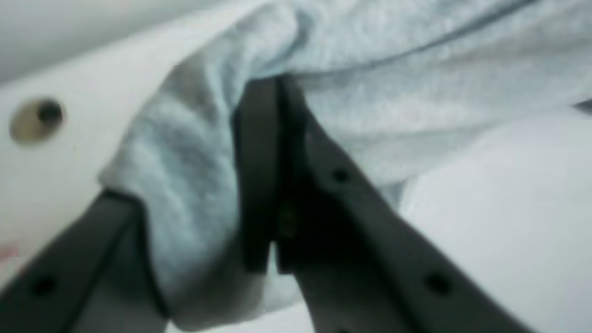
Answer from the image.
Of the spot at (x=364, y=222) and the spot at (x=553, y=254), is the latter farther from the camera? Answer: Yes
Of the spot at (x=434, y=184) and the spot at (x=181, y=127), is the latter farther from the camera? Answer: No
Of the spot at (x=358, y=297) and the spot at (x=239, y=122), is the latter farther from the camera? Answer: Yes
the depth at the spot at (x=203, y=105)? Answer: The spot at (x=203, y=105) sits 9.7 cm from the camera.
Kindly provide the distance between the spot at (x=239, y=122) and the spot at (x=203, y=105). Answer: From the spot at (x=239, y=122) to the spot at (x=203, y=105) it is 0.9 cm.
